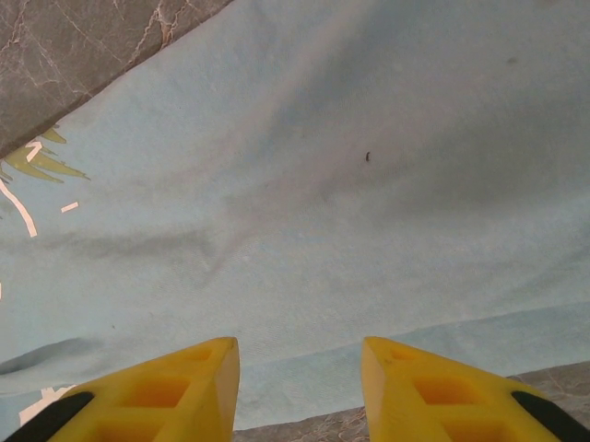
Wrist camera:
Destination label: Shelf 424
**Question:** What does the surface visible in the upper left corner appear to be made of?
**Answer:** Dark veined stone, or a marble-like imitation

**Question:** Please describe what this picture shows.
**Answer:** A light blue piece of fabric with a printed design at its left side lies on a dark, veined surface, with two yellow gripper fingers visible at the bottom.

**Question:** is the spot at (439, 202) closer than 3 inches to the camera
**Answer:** No

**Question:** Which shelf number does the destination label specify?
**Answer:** Shelf 424

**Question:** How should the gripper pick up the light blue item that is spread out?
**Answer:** It should pinch a fold or an edge gently and lift slowly.

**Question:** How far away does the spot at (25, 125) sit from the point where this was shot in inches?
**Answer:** 7.5 inches

